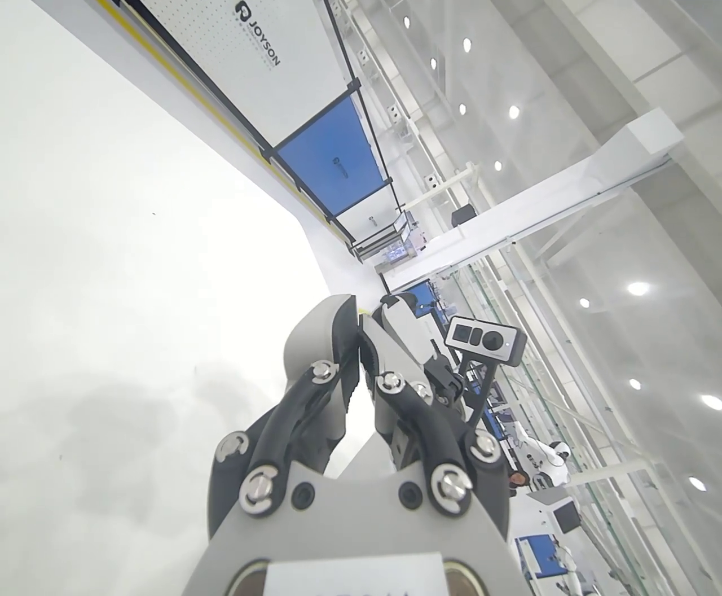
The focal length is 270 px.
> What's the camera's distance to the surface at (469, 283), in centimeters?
About 478.5 cm.
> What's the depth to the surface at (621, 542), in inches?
About 139.9 in.
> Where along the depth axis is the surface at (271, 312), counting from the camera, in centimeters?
About 41.1 cm.
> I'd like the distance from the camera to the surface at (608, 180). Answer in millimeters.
About 2073 mm.
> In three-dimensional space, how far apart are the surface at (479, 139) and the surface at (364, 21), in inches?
About 116.9 in.
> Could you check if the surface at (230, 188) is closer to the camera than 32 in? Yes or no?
Yes.
